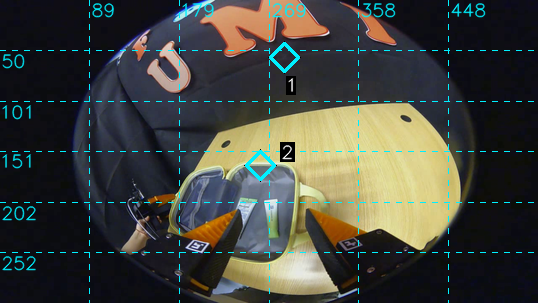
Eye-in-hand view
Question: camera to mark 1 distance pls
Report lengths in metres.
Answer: approx. 0.337 meters

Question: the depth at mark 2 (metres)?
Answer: approx. 0.372 meters

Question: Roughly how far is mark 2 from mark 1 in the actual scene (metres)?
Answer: approx. 0.412 meters

